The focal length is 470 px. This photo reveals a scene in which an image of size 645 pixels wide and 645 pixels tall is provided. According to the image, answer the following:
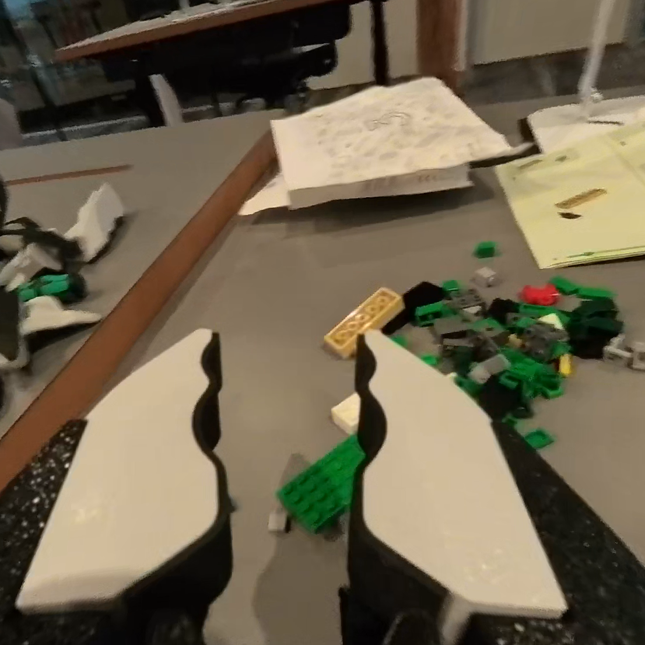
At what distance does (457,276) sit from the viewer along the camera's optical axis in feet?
1.08

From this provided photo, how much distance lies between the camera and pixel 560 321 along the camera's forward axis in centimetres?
26.3

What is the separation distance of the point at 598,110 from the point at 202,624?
563 millimetres

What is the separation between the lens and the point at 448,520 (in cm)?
7.2

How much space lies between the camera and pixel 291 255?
0.39 metres

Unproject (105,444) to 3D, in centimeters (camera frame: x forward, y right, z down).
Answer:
(8.2, -4.0, 2.3)

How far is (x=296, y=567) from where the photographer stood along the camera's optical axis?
0.18 meters

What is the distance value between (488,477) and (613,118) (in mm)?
516

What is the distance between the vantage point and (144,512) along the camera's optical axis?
6.9 centimetres

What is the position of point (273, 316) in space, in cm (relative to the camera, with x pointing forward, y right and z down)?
(32.4, -3.6, -0.2)

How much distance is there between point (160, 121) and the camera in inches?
88.75

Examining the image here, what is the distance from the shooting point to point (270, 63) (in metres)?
2.24

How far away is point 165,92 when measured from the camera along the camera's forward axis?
88.94 inches

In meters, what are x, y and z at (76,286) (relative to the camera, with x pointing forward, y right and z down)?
(0.312, -0.169, -0.023)
